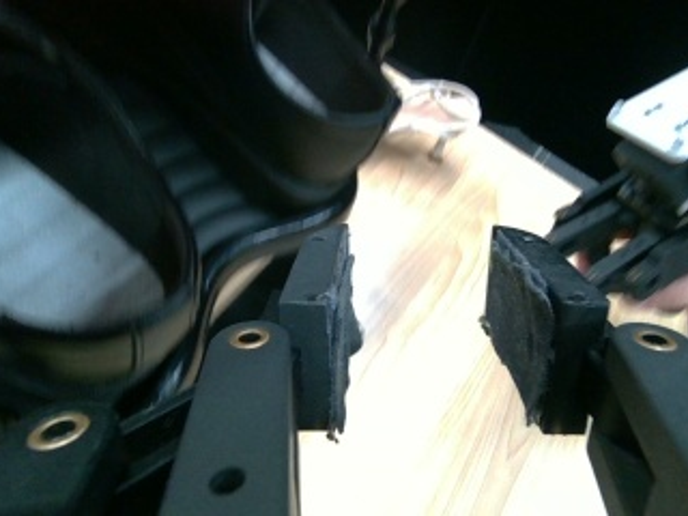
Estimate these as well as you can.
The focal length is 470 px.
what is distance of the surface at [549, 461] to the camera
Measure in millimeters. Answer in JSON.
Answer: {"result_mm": 353}
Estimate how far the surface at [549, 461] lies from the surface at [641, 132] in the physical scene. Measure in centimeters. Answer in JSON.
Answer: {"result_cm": 25.2}
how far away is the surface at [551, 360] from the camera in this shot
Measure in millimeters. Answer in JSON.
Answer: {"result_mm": 77}
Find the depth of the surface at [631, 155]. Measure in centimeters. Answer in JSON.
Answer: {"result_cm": 26.6}
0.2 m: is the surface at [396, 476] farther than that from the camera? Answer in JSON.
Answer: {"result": true}
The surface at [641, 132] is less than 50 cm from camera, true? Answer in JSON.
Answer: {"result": true}
